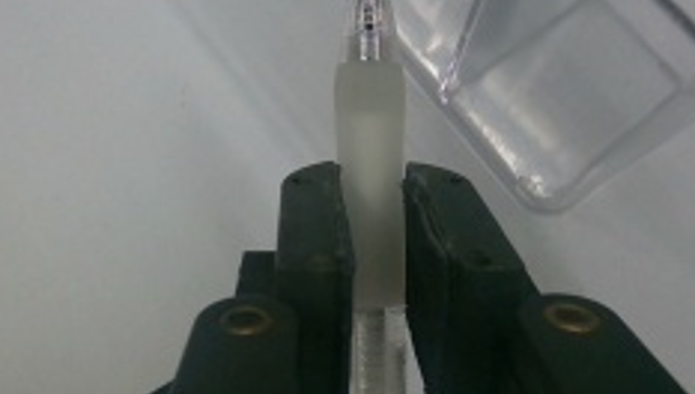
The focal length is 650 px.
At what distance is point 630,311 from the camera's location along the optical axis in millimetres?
163

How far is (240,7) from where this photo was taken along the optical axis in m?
0.183

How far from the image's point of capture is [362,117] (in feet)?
0.280

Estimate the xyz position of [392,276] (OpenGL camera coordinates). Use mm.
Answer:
(6, -11, -91)

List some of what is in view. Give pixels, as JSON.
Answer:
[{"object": "clear plastic organizer", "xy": [580, 16]}, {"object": "clear pen", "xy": [371, 117]}]

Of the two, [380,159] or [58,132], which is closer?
[380,159]

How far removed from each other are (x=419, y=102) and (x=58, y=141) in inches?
3.87

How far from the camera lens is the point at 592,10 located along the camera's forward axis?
98 mm

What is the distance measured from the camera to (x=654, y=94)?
9.9 centimetres

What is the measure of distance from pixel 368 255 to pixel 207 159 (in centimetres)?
9.3

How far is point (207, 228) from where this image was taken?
0.166 meters

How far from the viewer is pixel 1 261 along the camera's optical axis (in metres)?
0.163

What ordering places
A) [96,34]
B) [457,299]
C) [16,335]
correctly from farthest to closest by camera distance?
[96,34] > [16,335] > [457,299]

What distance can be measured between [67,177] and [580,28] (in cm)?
13.1

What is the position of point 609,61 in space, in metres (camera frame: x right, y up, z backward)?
(0.041, 0.021, -0.102)

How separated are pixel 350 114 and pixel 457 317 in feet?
0.097

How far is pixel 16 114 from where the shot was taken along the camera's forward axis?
17.3cm

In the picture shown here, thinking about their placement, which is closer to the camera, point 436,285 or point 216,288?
point 436,285
